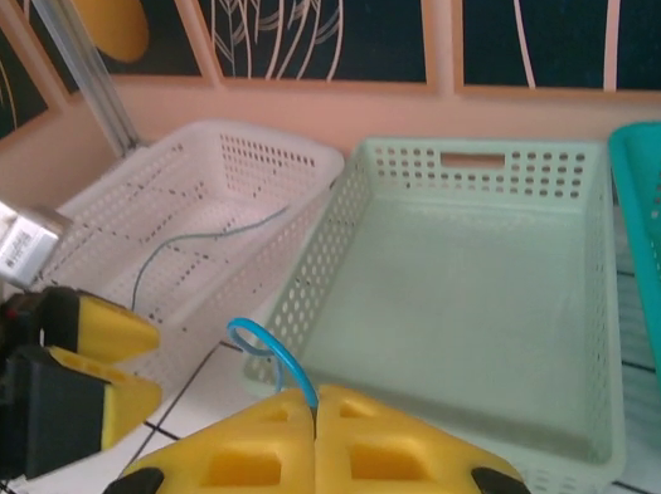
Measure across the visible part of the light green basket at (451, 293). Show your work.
Actual span ≈ 25.3 cm
Opposite edges: (271, 316), (617, 324)
Span in the image = √((617 − 271)² + (324 − 316)²) = 346 px
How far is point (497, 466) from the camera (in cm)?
6.3
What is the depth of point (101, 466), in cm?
42.9
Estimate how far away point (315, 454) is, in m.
0.07
